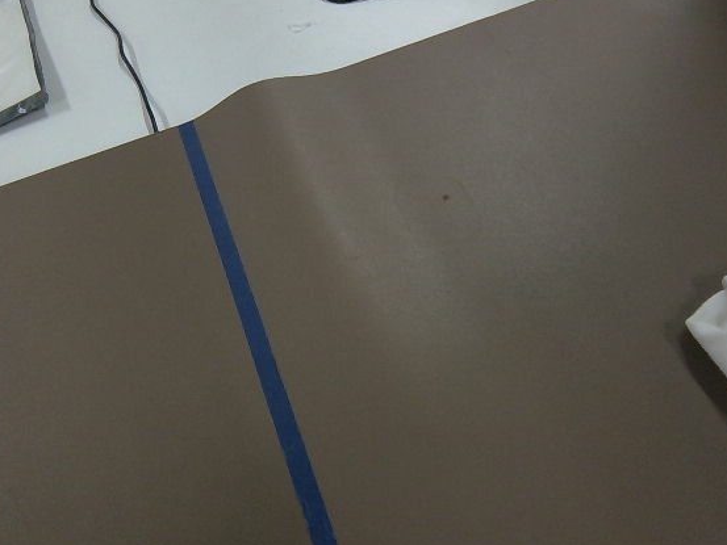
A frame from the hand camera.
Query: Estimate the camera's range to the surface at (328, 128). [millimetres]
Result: 363 mm
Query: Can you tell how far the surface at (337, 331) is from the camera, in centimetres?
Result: 30.1 cm
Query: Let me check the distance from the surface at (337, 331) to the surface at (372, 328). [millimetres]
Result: 18 mm
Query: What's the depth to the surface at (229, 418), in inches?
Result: 11.2 in
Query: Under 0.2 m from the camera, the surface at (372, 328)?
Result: No
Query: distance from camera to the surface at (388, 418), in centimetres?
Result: 27.9 cm
